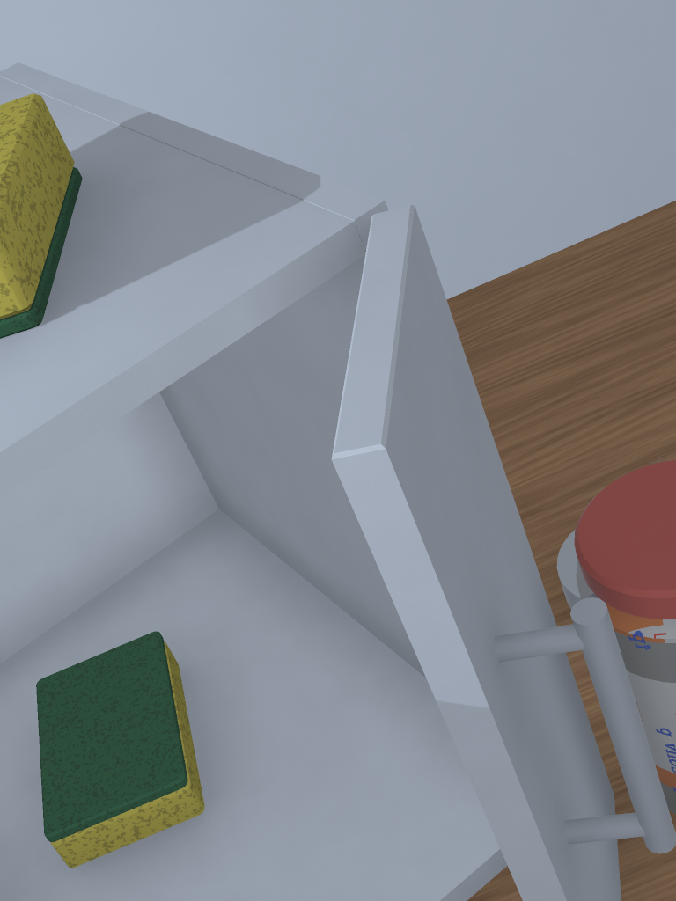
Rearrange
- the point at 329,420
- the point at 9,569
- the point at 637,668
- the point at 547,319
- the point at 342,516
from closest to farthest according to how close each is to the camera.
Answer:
1. the point at 637,668
2. the point at 329,420
3. the point at 342,516
4. the point at 9,569
5. the point at 547,319

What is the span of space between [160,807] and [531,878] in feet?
0.832

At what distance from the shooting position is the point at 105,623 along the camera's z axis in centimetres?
78.8

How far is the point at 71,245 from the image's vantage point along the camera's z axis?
48.1cm

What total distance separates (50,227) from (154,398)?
31.4cm

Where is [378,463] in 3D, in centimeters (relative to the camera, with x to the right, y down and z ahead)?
(1.0, 0.3, 33.2)

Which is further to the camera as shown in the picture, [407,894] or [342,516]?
[342,516]

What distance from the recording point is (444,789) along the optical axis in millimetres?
615

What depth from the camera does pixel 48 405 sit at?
398 millimetres

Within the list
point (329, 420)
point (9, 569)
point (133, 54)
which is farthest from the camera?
point (133, 54)

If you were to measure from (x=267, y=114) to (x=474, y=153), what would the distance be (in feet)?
0.568

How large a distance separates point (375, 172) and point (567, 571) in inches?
19.04

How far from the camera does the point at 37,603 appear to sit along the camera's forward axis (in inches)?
31.10

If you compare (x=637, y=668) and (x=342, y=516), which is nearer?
(x=637, y=668)

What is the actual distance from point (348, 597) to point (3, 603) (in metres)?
0.209

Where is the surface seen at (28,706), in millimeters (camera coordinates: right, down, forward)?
(-171, 142, 754)

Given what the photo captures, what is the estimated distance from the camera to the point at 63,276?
0.463m

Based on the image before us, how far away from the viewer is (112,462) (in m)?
0.783

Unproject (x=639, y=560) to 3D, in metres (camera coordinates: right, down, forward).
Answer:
(0.112, 0.041, 0.504)

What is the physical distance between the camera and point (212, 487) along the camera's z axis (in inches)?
32.12

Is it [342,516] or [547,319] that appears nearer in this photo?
[342,516]

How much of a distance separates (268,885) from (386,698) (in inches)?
4.35

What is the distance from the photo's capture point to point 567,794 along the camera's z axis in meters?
0.480
